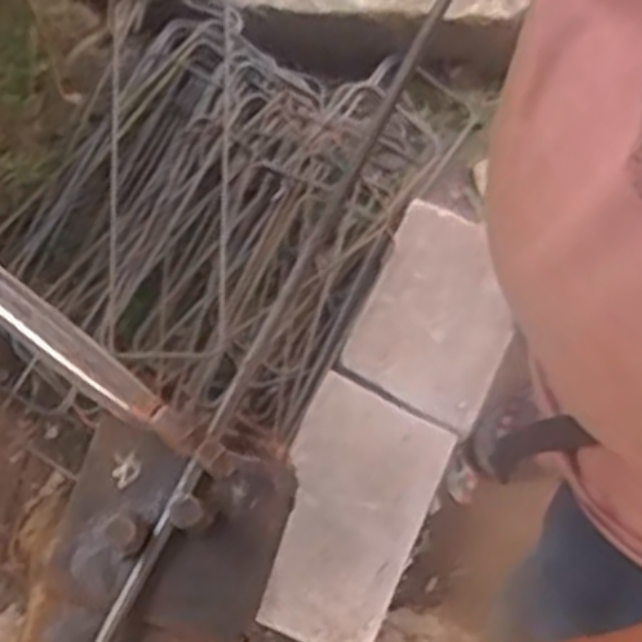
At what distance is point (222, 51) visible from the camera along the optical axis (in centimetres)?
136.3

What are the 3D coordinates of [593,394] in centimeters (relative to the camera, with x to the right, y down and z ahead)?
(11.8, 3.3, 43.0)

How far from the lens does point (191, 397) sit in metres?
1.269

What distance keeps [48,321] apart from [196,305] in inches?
34.49

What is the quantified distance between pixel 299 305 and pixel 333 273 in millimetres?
65

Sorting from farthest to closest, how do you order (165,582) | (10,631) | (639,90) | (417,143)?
(417,143), (10,631), (165,582), (639,90)

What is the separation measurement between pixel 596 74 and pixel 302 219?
101.0 centimetres

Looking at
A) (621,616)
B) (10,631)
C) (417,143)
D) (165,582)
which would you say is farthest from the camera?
(417,143)

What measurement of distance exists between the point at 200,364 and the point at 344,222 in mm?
284

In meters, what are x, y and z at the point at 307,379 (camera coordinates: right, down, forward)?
(-0.020, 0.081, 1.329)

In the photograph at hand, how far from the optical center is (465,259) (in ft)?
4.308

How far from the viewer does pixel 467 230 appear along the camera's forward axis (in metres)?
1.317

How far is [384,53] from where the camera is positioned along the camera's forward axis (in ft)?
4.640

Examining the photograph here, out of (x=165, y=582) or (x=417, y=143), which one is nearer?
(x=165, y=582)

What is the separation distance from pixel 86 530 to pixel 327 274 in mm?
927

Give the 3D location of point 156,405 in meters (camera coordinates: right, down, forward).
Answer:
(-0.073, 0.038, 0.425)

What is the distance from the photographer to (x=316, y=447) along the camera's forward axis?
1.286 meters

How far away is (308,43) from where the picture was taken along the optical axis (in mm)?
1394

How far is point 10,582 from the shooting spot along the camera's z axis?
1267 millimetres

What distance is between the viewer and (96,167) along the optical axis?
137.2cm

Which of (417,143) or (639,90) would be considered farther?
(417,143)

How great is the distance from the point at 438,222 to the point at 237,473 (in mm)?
907

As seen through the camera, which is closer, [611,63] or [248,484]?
[611,63]
